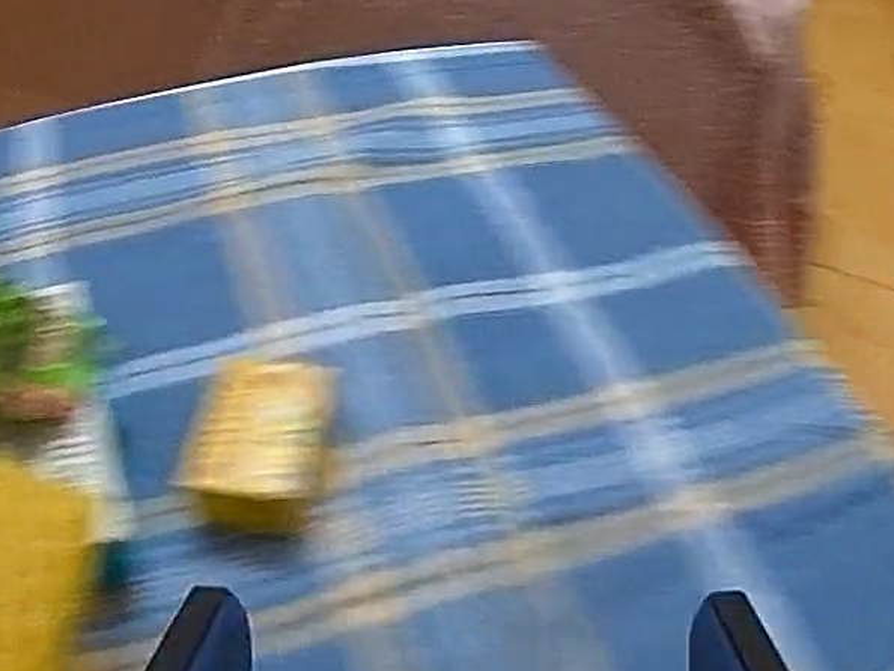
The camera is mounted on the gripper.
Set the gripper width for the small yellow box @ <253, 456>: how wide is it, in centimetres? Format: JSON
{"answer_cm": 3.2}
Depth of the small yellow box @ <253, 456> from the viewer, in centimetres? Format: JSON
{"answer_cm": 20.6}
